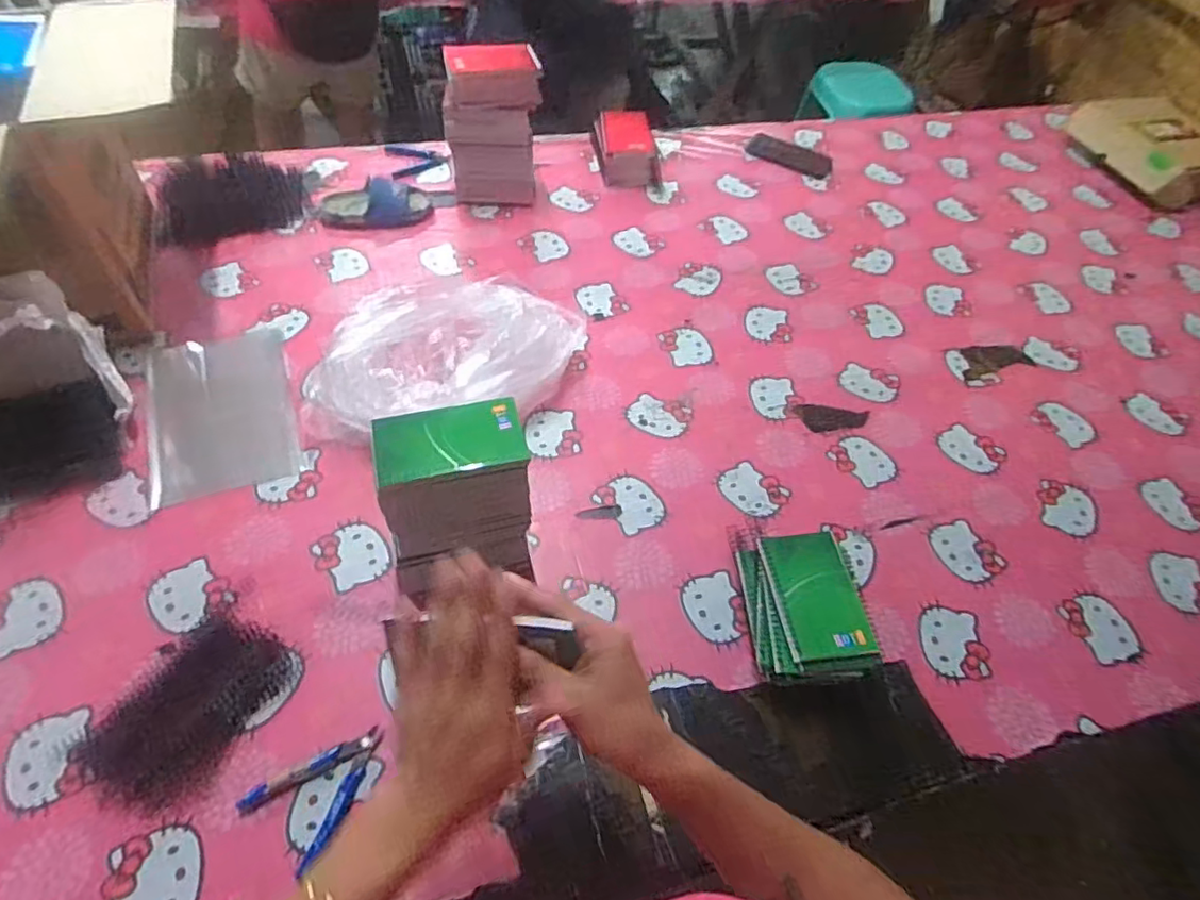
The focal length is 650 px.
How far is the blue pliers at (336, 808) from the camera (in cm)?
58.3
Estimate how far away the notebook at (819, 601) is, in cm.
65.2
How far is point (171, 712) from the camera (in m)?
0.609
